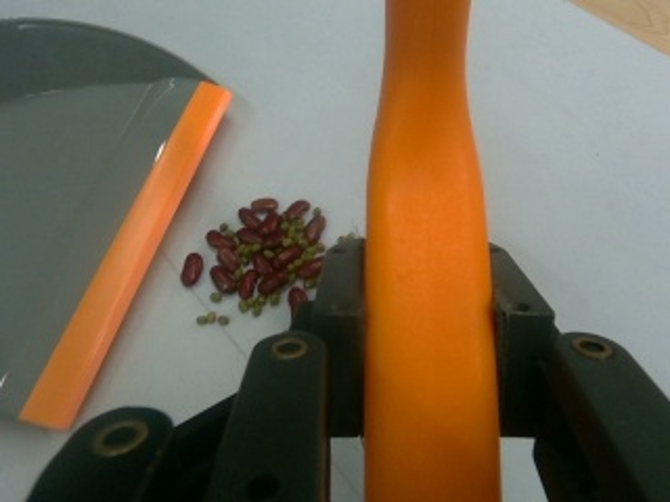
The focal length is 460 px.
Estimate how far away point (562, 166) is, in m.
0.236
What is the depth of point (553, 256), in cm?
21.1
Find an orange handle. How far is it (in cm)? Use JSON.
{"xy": [432, 408], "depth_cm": 7.4}
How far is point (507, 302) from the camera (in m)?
0.080
